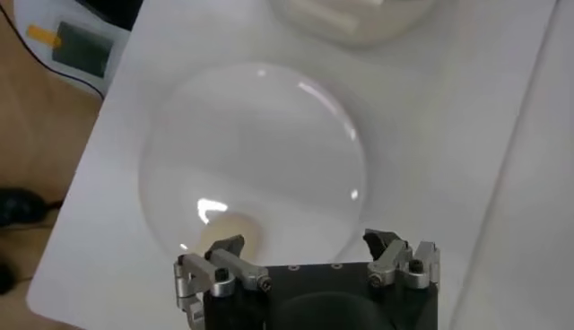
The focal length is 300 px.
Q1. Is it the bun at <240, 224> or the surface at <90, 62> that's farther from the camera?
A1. surface at <90, 62>

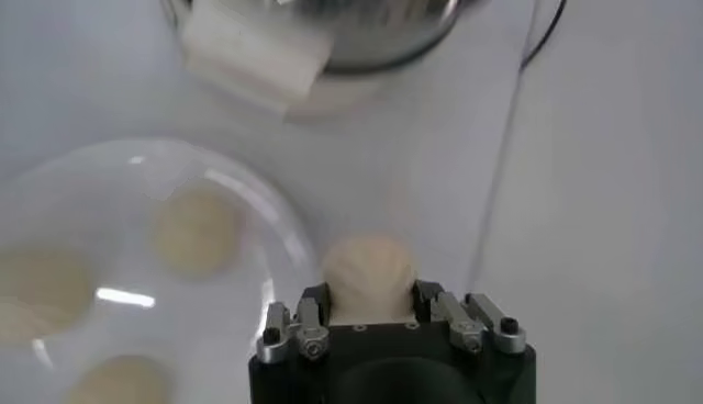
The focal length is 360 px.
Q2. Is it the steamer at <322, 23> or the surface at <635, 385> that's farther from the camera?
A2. surface at <635, 385>

